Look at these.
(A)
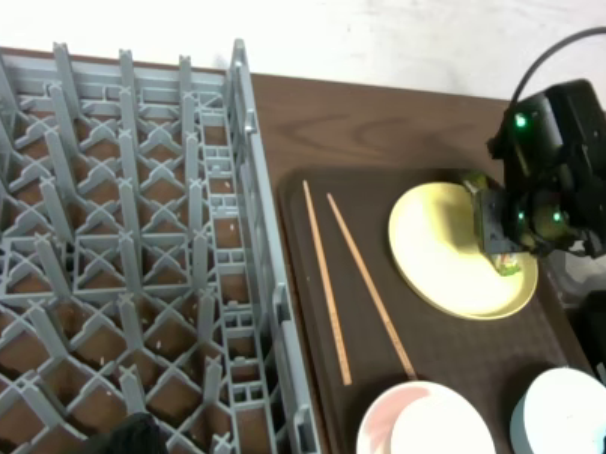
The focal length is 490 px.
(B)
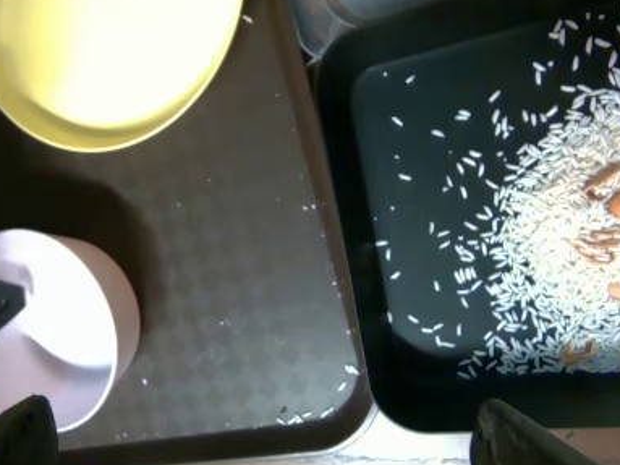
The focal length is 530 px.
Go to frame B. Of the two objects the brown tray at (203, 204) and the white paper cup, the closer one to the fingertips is the brown tray.
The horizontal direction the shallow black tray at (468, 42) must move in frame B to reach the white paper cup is left.
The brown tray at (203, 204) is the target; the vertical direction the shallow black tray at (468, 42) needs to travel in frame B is down.
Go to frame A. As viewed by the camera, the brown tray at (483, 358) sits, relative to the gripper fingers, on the right.
